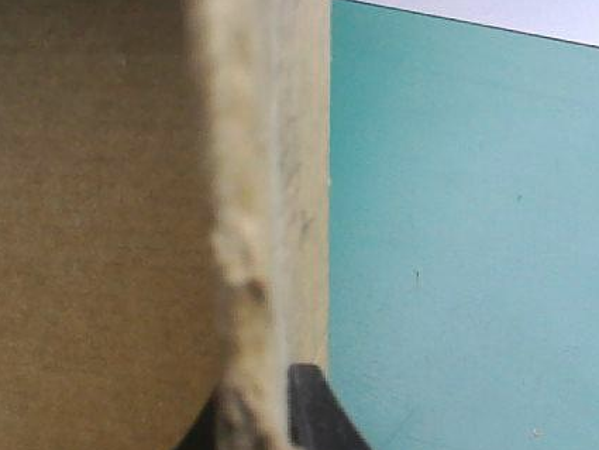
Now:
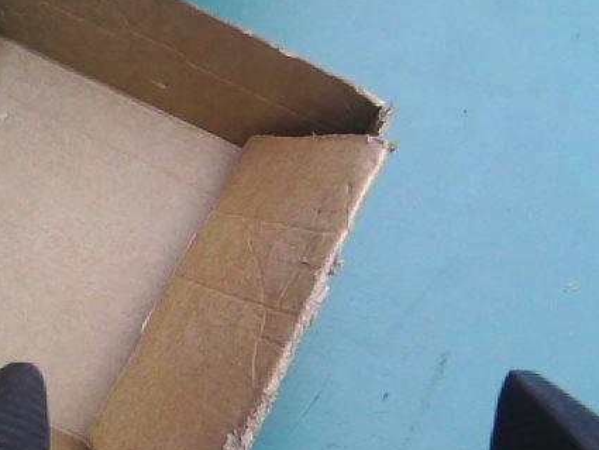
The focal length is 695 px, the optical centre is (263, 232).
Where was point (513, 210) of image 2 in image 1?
[464, 340]
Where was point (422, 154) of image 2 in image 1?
[371, 295]
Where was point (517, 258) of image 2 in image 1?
[472, 387]
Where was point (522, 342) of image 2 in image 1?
out of view
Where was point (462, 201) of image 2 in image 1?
[412, 335]
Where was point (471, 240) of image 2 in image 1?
[423, 372]
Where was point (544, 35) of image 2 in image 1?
[482, 178]
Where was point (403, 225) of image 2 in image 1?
[356, 361]
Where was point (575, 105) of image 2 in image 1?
[519, 236]
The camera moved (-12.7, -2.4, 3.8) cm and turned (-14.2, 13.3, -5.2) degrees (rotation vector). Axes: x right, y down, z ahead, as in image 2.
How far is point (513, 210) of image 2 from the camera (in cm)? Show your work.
In image 1: (464, 340)
Lens distortion: small
Without the rotation = (464, 340) rotated by (14.2, -13.3, 5.2) degrees = (293, 175)
Parallax in x = 293 - 513 = -220 px
Pixels from centre = 293 - 263 = 30 px
Depth = (focal length * move right - pixels from centre * move ahead) / parallax = (695 * (-12.7) - 30 * 3.8) / (-220) = (-8826.5 - 114) / (-220) = -8940.5 / (-220) = 40.6 cm
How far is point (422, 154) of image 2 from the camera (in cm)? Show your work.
In image 1: (371, 295)
Lens distortion: small
Without the rotation = (371, 295) rotated by (14.2, -13.3, 5.2) degrees = (210, 124)
Parallax in x = 210 - 422 = -212 px
Pixels from centre = 210 - 263 = -53 px
Depth = (focal length * move right - pixels from centre * move ahead) / parallax = (695 * (-12.7) - (-53) * 3.8) / (-212) = (-8826.5 - (-201.4)) / (-212) = -8625.1 / (-212) = 40.7 cm
